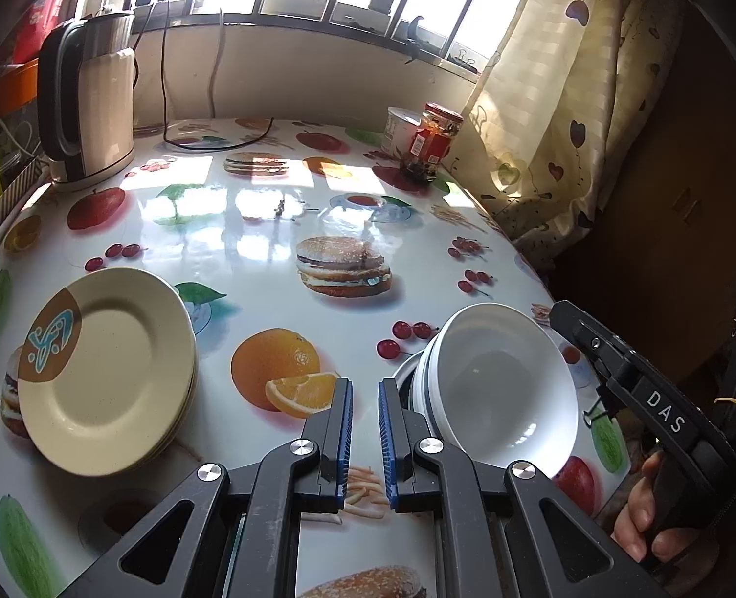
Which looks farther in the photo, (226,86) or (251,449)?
(226,86)

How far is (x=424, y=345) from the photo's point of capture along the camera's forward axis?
0.256m

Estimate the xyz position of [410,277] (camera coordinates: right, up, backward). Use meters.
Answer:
(0.043, 0.022, -0.307)

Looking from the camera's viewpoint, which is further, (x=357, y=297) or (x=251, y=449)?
(x=357, y=297)

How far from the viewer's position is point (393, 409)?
0.313 feet

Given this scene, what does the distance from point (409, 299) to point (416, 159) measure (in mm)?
279

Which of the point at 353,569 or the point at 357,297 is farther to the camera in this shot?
the point at 357,297

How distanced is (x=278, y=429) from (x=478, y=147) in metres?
0.652

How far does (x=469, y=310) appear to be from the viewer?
0.541ft

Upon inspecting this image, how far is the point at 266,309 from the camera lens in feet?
0.748

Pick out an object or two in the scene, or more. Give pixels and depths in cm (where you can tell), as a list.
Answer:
- white tub (401, 130): 46.7 cm
- white kettle (91, 116)
- red-lidded jar (435, 135): 40.7 cm
- curtain (550, 130)

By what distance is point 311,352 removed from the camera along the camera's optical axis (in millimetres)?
218

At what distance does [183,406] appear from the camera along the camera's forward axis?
13.5 cm

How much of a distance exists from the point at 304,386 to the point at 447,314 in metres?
0.160

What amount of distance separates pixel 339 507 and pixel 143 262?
0.260 metres

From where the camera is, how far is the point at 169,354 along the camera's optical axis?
0.485ft

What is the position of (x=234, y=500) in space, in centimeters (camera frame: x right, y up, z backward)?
(-3.4, -5.1, -5.9)

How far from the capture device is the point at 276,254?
269mm
